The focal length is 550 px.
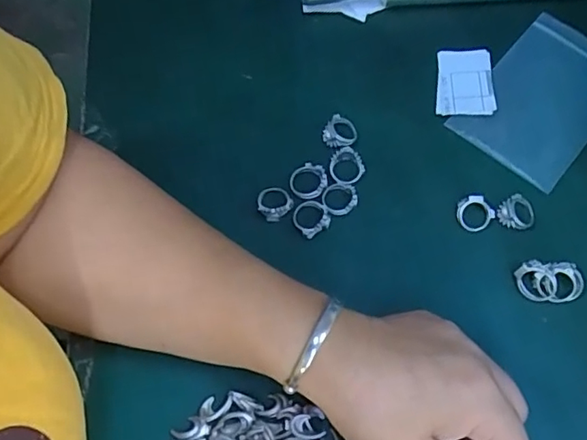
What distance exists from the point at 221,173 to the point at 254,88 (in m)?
0.07

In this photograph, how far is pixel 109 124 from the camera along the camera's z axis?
1.252 feet

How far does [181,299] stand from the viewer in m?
0.26

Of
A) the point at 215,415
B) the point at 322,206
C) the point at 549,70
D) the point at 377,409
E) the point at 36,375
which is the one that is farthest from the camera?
the point at 549,70

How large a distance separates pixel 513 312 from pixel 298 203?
0.14m

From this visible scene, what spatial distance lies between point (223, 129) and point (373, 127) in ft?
0.34

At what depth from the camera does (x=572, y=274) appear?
1.012ft

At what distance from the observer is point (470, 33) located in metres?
0.38

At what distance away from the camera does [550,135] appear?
14.00 inches

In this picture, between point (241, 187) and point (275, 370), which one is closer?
point (275, 370)

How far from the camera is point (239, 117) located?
375 millimetres

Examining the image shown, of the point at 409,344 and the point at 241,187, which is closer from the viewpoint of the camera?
the point at 409,344

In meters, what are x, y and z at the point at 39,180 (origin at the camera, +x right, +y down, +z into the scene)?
(-0.116, -0.018, 0.252)

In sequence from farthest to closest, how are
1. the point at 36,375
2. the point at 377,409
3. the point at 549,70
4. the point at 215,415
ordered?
the point at 549,70 → the point at 215,415 → the point at 377,409 → the point at 36,375

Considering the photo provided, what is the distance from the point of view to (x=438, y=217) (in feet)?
1.11

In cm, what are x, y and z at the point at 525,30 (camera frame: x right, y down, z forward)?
(16.5, -13.5, 38.2)

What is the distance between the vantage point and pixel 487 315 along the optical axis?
31.4 centimetres

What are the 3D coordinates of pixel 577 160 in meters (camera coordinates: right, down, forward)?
(0.183, -0.038, 0.346)

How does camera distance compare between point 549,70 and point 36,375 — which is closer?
point 36,375

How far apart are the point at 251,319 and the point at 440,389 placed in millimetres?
90

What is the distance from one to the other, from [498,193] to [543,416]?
0.13 m

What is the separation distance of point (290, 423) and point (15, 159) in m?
0.18

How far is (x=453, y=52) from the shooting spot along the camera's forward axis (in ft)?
1.24
